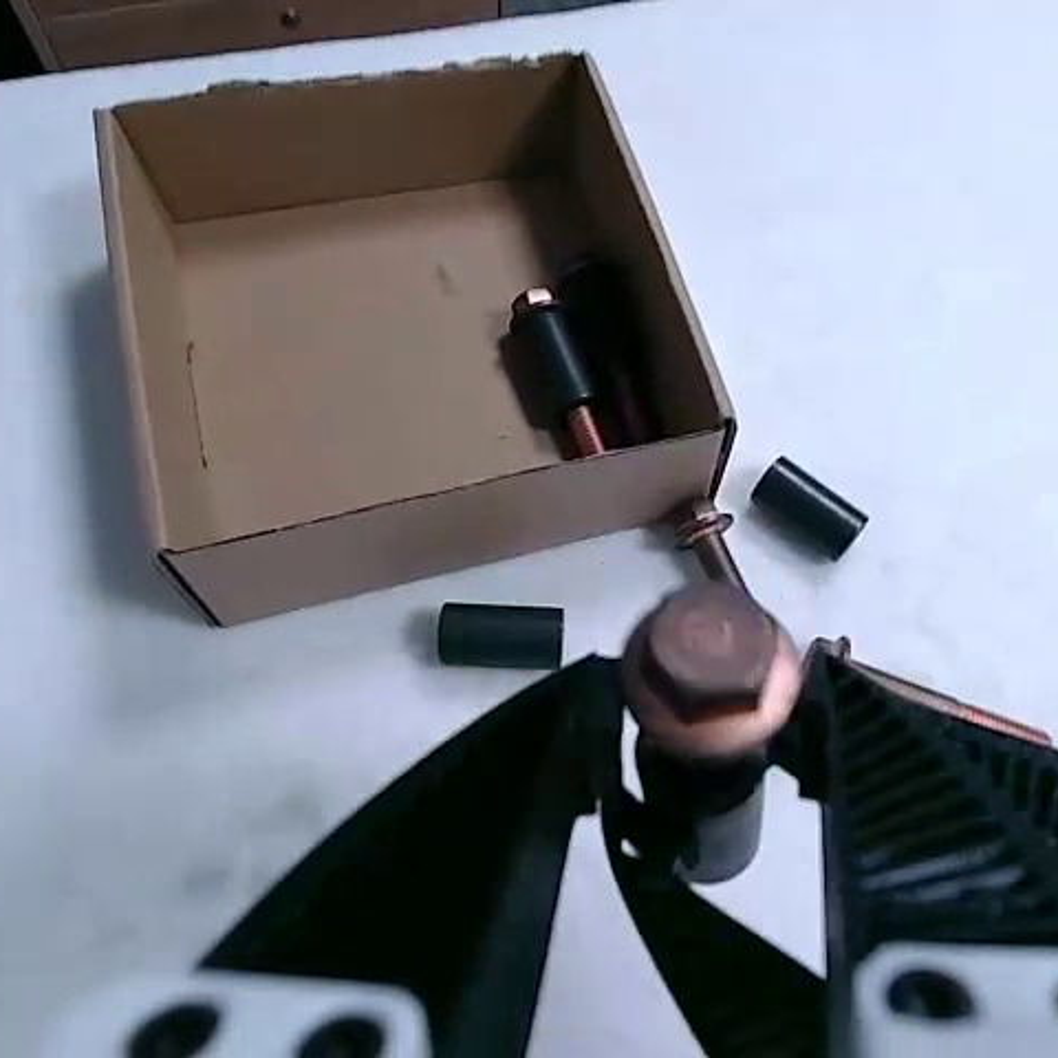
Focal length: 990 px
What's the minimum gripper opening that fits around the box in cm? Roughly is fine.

15 cm

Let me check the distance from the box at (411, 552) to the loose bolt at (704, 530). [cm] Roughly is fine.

9 cm

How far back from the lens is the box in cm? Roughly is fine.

28 cm

